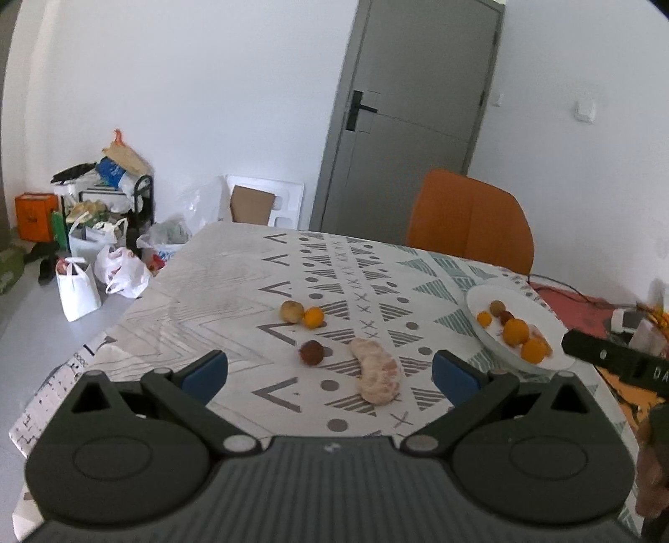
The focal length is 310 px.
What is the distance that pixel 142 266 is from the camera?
135.3 centimetres

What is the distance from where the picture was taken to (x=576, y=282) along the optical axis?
909mm

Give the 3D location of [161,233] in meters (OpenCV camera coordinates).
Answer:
(-0.944, -0.259, 1.526)

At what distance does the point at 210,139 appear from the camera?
1552 millimetres

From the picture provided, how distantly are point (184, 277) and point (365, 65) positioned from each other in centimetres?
159.2

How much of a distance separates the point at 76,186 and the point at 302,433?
1.955 metres

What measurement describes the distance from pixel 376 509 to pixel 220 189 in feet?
5.639

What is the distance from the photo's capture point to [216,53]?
4.264 ft

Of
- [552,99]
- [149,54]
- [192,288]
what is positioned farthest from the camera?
[149,54]

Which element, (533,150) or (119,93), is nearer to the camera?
(533,150)

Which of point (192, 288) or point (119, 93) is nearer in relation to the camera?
point (192, 288)

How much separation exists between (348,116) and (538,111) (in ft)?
3.348

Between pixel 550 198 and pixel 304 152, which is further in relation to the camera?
pixel 304 152

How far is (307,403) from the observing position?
0.271 m

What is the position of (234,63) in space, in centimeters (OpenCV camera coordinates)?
(-53.6, -118.8, 134.6)

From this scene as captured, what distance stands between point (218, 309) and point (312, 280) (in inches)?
5.88

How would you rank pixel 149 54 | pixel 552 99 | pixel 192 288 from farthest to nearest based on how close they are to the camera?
1. pixel 149 54
2. pixel 552 99
3. pixel 192 288

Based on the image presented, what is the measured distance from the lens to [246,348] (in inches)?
12.23

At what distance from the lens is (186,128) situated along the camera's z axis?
1499 millimetres

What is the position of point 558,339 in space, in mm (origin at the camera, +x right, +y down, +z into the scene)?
(371, 97, 404)

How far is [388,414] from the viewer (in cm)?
27.6

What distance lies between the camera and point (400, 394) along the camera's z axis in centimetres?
30.0

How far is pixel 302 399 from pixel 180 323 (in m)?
0.160
